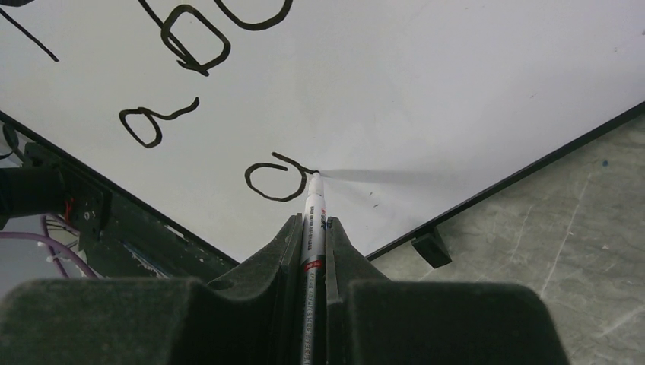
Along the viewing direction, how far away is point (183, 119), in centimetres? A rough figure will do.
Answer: 18 centimeters.
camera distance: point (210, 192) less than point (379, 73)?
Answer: No.
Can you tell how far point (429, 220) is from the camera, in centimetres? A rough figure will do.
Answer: 21 centimeters.
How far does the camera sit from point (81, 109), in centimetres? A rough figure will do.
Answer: 18 centimeters.
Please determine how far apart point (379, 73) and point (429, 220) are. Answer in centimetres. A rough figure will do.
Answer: 10 centimeters.
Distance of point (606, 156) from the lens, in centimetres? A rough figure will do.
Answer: 19 centimeters.
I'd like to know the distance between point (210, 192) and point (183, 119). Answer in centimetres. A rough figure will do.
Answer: 5 centimeters.
